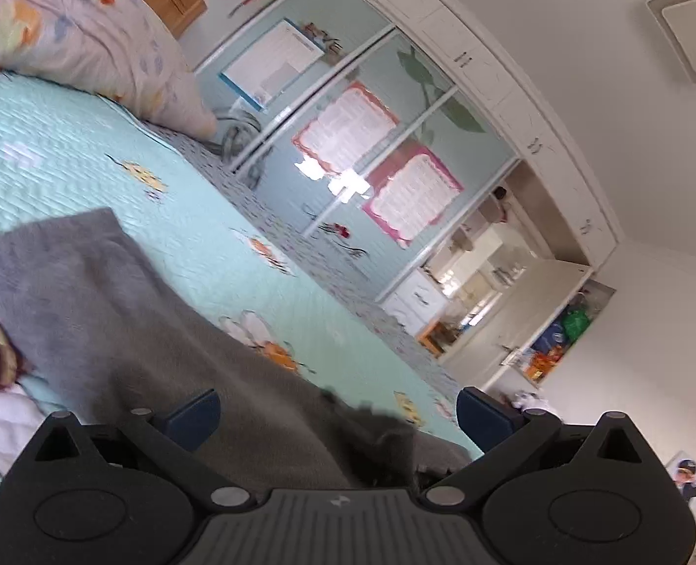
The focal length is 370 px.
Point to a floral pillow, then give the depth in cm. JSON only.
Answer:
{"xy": [79, 37], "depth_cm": 38.7}

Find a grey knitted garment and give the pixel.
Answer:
(137, 317)

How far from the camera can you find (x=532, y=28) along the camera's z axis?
5.929 feet

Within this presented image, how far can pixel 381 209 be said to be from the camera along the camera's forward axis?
97.44 inches

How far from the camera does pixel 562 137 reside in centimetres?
243.2

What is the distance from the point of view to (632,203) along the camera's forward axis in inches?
92.19

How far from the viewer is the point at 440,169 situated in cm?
245.2

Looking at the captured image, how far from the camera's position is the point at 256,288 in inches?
19.42

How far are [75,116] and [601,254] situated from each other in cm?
357.9

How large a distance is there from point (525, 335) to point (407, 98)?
81.02 inches

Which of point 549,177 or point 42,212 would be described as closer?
point 42,212

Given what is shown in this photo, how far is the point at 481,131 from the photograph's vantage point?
2.409 metres

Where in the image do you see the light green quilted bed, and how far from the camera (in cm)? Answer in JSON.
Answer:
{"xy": [64, 150], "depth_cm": 29.7}

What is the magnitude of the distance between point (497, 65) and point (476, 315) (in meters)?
2.469

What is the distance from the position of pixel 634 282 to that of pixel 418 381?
2633 millimetres

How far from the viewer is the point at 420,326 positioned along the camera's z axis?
269.6 centimetres

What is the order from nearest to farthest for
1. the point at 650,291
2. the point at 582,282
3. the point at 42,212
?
the point at 42,212
the point at 650,291
the point at 582,282

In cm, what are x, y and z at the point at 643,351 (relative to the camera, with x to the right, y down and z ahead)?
(209.8, 45.3, 195.7)

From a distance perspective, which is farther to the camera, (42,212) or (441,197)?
(441,197)

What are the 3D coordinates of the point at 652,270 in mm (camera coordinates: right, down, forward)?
(2489, -135, 2253)
